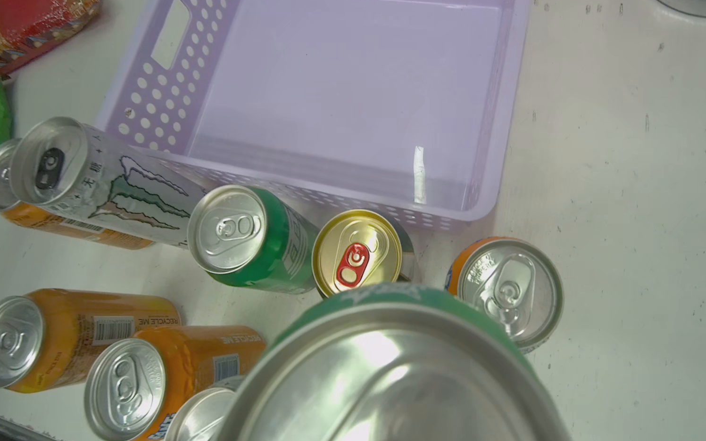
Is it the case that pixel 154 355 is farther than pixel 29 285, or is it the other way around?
pixel 29 285

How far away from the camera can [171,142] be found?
0.358 metres

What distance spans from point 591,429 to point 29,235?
1.923 ft

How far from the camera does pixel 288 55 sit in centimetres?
37.1

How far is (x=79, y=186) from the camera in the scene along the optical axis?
201 millimetres

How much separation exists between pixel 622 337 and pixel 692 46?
270 millimetres

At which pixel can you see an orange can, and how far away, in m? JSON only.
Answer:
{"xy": [508, 289], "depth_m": 0.160}

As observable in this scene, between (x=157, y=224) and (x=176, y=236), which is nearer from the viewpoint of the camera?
(x=157, y=224)

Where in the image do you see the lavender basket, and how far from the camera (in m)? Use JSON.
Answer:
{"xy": [339, 83], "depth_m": 0.348}

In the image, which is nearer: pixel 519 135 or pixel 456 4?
pixel 519 135

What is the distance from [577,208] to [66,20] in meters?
0.617

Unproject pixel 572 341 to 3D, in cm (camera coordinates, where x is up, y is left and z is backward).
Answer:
(-9.3, -18.2, -24.5)

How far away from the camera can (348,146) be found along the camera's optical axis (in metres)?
0.327

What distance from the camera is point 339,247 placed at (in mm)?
187

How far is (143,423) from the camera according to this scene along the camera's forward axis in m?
0.185

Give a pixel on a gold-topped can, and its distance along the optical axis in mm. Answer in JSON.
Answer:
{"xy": [357, 252], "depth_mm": 183}

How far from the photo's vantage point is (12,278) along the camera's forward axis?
0.374 meters

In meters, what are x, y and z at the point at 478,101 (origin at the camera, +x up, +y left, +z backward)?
(0.111, -0.127, -0.311)

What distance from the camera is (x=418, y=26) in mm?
346

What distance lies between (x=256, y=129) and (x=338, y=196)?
17.3cm
